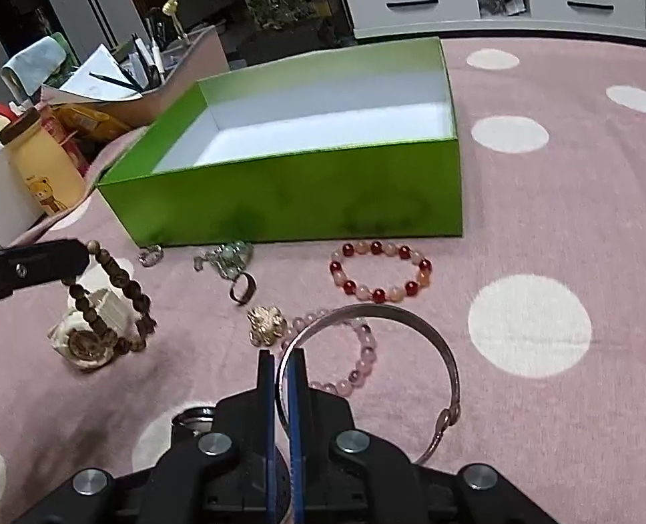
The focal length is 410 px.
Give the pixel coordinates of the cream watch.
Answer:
[89, 335]

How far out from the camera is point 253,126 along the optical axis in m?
0.457

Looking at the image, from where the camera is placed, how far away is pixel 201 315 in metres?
0.270

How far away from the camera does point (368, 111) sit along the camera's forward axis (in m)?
0.414

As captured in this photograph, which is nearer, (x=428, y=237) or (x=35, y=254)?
(x=35, y=254)

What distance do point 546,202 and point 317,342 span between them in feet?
0.625

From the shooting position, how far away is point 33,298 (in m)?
0.337

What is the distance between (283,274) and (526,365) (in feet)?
0.545

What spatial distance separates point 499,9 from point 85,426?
79.42 inches

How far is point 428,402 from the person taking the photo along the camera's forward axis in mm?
191

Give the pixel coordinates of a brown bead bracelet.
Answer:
(119, 298)

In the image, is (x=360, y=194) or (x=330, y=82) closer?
(x=360, y=194)

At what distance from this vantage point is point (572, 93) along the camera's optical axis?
1.190 ft

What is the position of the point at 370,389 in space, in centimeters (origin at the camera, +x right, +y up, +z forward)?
(2.5, -6.5, 20.4)

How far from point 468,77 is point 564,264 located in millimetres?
304

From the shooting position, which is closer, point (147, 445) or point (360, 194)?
point (147, 445)

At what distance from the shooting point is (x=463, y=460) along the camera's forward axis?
165mm

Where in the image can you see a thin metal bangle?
(423, 331)

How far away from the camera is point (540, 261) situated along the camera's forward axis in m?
0.232

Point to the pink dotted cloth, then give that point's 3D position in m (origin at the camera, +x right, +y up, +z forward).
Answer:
(623,358), at (0.162, -0.051, 0.172)

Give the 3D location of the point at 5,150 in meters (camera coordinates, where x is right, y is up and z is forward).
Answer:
(-0.415, 0.149, 0.409)
